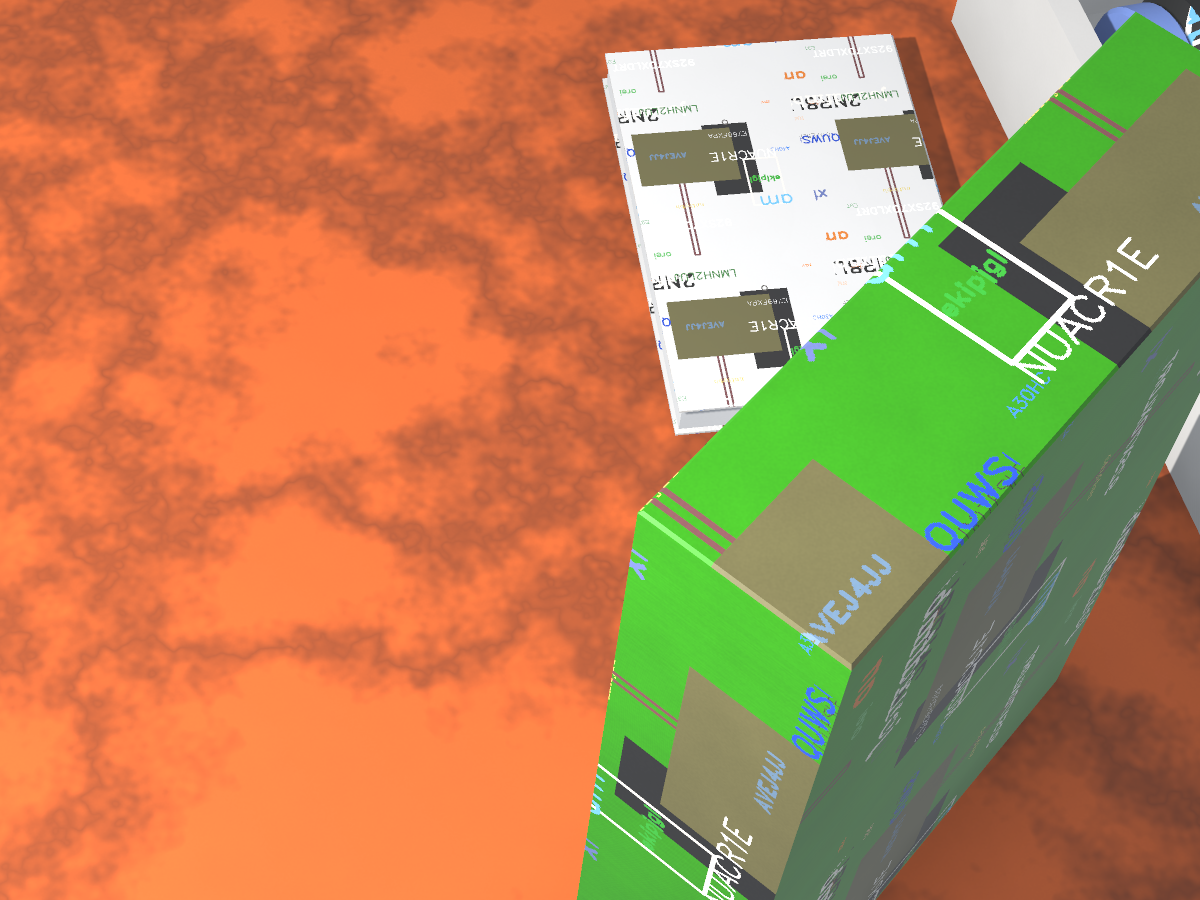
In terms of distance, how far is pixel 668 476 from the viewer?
2.769 ft

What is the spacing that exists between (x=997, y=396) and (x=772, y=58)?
0.442 m

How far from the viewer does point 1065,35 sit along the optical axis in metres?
0.873

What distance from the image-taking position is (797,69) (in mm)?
934

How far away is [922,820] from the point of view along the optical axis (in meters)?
0.734

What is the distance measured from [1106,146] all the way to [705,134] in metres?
0.364

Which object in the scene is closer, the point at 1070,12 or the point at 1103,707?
the point at 1103,707

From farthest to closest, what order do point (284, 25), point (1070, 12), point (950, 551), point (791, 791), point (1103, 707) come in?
point (284, 25) → point (1070, 12) → point (1103, 707) → point (791, 791) → point (950, 551)

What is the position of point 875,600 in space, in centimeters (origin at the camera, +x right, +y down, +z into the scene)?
(5.7, 3.1, 48.8)

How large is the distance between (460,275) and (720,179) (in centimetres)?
10.6

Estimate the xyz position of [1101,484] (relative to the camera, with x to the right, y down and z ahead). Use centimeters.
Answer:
(13.0, 0.9, 61.3)

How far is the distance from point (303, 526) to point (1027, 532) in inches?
13.11

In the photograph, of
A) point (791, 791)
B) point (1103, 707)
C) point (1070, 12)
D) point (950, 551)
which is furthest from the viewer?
point (1070, 12)

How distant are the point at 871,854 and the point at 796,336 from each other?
0.240 m

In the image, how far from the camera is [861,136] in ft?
3.009

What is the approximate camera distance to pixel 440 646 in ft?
2.625

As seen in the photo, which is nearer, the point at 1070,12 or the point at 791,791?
the point at 791,791

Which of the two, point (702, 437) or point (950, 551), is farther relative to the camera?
point (702, 437)

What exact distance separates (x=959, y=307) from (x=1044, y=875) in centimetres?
30.0

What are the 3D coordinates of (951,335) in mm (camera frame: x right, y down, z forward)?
(78, -26, 527)

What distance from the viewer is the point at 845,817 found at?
596mm

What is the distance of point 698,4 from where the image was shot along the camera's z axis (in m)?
0.971

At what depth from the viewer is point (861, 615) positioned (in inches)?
19.13
